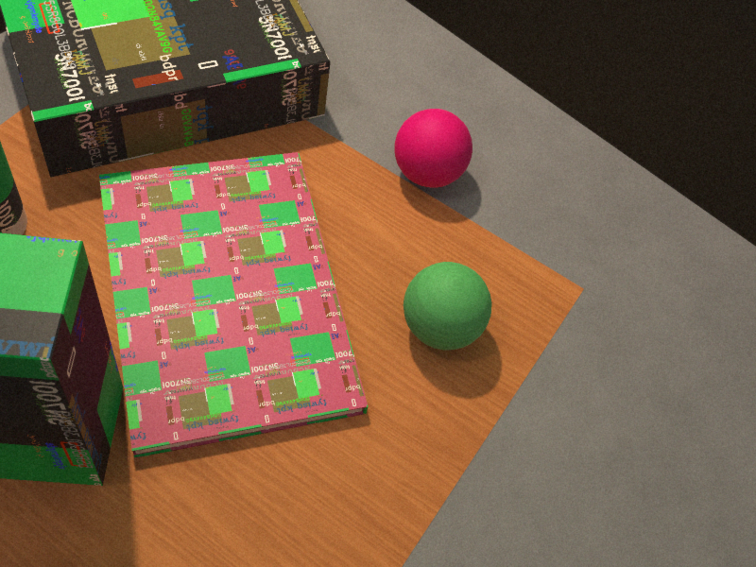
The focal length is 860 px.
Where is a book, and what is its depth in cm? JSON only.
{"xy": [224, 303], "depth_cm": 55.3}
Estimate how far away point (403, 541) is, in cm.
49.8
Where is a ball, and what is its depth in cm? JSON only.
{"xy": [433, 147], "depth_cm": 59.7}
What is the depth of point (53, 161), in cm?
59.1
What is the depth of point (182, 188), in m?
0.598
